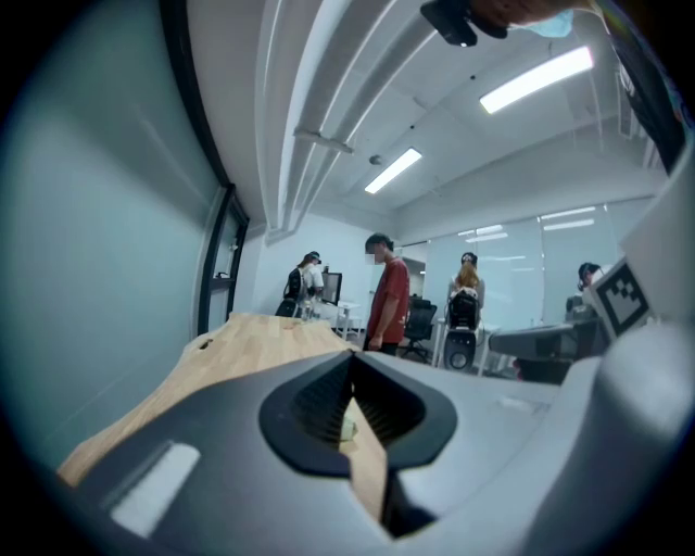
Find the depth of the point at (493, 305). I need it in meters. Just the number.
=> 2.14
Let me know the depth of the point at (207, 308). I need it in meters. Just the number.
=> 1.09
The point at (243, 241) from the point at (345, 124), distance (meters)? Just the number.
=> 1.90
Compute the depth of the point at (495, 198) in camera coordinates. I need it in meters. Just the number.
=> 2.22
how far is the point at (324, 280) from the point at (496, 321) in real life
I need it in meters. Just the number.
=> 2.88
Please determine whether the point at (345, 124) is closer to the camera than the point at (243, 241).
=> Yep.
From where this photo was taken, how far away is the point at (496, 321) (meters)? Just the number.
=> 2.03
